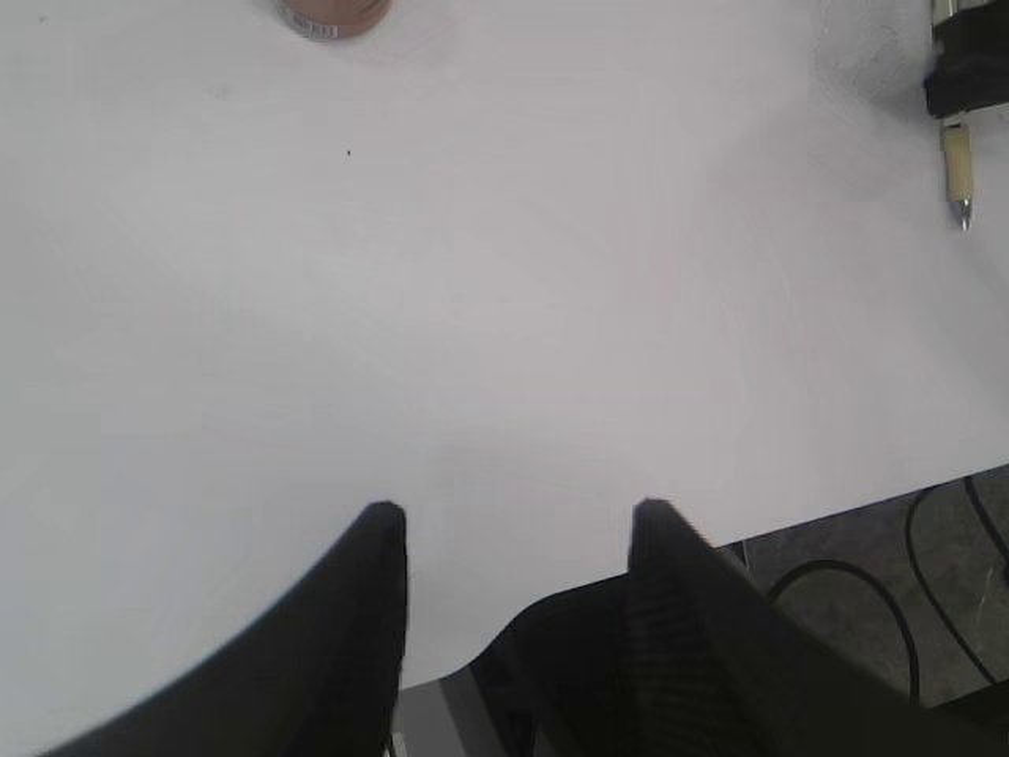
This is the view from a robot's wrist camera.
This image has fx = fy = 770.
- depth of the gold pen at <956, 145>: 41 cm.
